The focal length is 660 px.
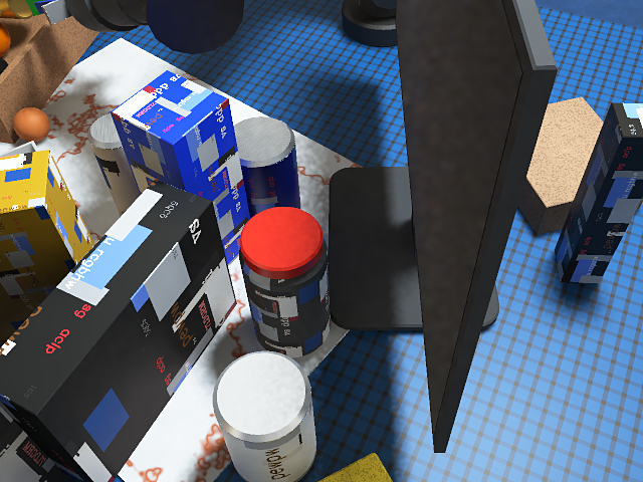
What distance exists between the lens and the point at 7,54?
3.136 ft

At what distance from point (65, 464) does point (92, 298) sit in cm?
15.1

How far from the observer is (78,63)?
3.088ft

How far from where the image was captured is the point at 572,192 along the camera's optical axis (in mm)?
697

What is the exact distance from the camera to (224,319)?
659 mm

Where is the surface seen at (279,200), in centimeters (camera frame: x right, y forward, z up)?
(-4.4, 69.2, 4.3)

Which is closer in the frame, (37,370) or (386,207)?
(37,370)

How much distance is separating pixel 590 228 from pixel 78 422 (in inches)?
18.43

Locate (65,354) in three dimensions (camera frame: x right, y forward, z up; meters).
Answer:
(-0.179, 0.464, -0.080)

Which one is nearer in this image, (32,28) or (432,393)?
(432,393)

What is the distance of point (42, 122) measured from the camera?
817mm

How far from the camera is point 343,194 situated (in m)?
0.75

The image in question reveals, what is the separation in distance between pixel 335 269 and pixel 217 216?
13.4 cm

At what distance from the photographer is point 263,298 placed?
0.56 m

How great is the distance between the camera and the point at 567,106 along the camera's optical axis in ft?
2.57

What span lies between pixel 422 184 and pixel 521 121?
11.64 inches

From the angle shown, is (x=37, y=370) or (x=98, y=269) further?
(x=98, y=269)
